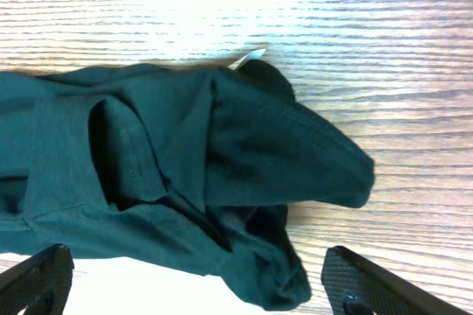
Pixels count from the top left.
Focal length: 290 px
lateral offset of the fabric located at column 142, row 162 from the gripper fingers? A rough figure will do. Answer: 37 millimetres left
Along the approach direction, how far is the fabric past the fingertips? A rough figure will do. Answer: 96 millimetres
